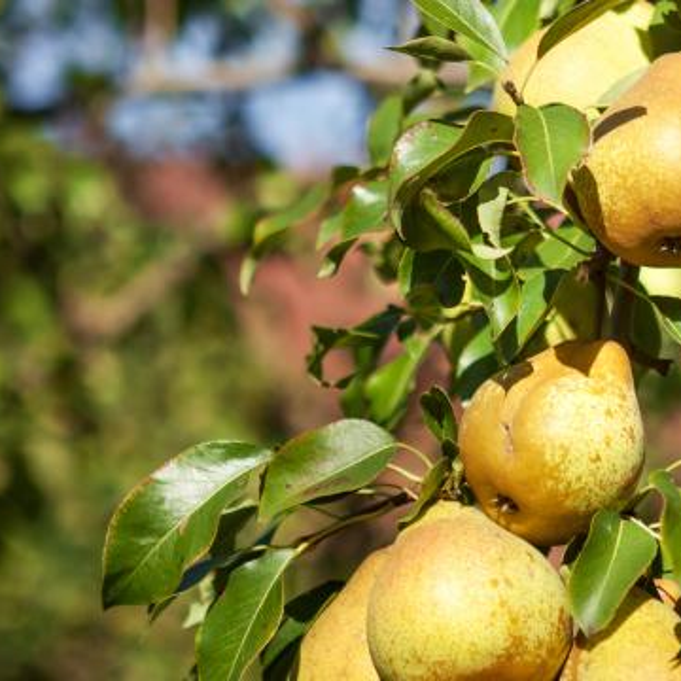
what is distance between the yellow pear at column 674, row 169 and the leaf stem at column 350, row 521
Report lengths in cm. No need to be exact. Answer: 19 centimeters.
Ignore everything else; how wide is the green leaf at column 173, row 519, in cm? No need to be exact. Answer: 4 centimeters.
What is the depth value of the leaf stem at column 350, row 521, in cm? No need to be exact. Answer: 90 centimeters.
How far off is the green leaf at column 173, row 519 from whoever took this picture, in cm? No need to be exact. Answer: 91 centimeters.
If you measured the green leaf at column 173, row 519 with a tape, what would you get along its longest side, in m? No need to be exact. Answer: 0.08 meters.
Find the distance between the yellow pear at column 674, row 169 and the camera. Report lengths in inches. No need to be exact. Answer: 33 inches.
